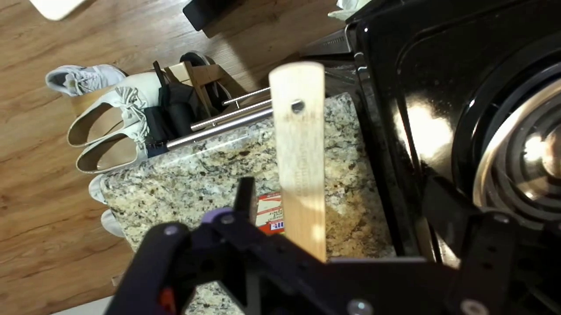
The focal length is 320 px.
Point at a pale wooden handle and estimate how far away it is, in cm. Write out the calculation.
Position in the image: (296, 79)
Edges: (277, 162), (323, 161)
Size in pixels = sqrt((323 - 277)^2 + (162 - 161)^2) = 46 px
Actual size ≈ 2.3 cm
Depth = focal length * actual size / size in pixels = 320 * 2.3 / 46 = 16.0 cm
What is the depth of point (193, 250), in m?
0.109
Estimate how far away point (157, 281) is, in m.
0.085
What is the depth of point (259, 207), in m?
0.303
